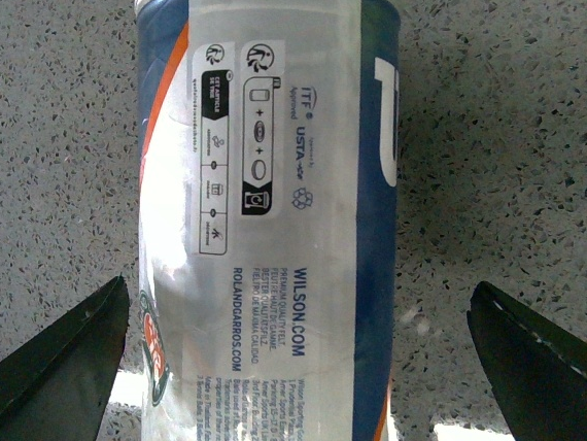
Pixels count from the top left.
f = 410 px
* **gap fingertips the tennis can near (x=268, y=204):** 2.8 centimeters.
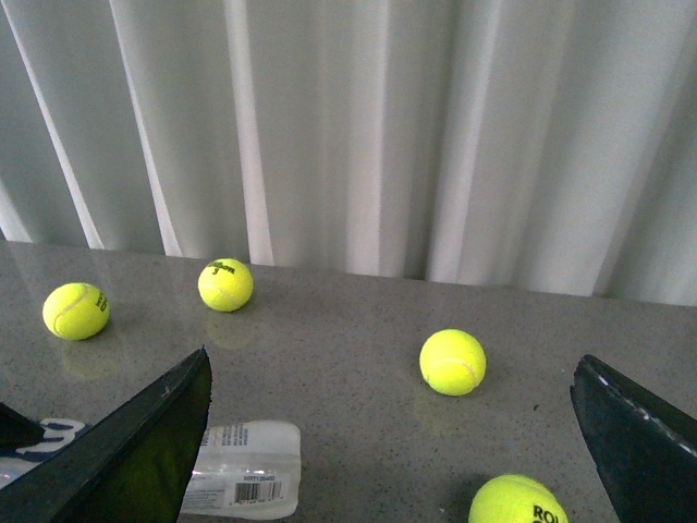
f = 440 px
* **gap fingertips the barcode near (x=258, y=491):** 25.3 centimeters.
